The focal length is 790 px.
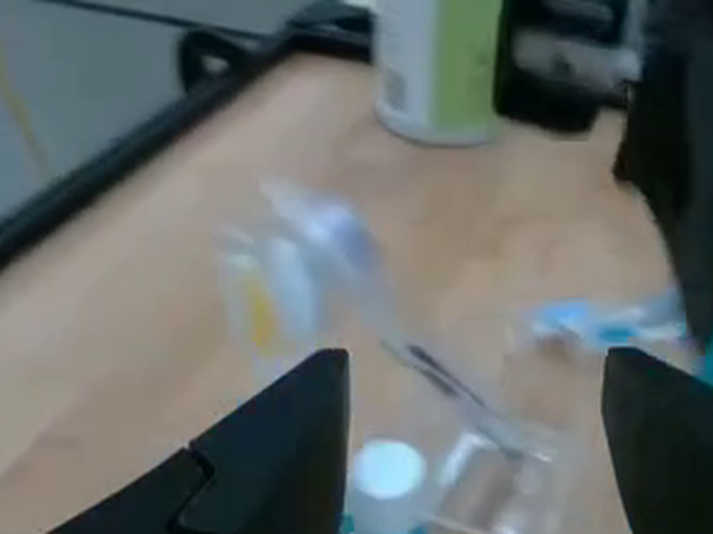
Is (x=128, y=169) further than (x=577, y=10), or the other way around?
(x=128, y=169)

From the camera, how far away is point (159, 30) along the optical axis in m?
2.964

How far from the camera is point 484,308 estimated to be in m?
0.450

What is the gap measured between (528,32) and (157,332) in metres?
0.289

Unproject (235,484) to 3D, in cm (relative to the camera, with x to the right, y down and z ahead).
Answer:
(-1.0, 1.9, 6.9)

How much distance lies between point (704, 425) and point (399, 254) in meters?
0.415

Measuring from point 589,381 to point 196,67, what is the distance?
0.457 m

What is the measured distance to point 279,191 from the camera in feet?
1.811

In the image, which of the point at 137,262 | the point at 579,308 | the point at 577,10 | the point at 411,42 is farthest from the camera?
the point at 411,42

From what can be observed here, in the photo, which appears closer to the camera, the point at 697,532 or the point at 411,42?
the point at 697,532

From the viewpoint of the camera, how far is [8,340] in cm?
44.5

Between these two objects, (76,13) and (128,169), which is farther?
(76,13)

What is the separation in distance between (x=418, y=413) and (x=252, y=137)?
0.300 metres

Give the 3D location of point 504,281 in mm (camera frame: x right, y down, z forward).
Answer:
(89, 8, 469)

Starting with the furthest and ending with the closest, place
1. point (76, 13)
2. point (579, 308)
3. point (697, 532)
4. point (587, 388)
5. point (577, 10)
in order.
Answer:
point (76, 13) > point (579, 308) > point (587, 388) > point (577, 10) > point (697, 532)

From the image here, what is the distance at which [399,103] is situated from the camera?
58.9 centimetres

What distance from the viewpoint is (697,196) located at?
0.587 ft

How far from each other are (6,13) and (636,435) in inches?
138.02

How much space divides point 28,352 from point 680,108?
1.197ft

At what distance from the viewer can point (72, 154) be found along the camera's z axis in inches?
89.77

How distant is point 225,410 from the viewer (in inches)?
15.71

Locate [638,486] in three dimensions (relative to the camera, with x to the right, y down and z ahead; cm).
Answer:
(3.3, 2.6, 9.2)

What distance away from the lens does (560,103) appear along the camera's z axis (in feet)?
0.822
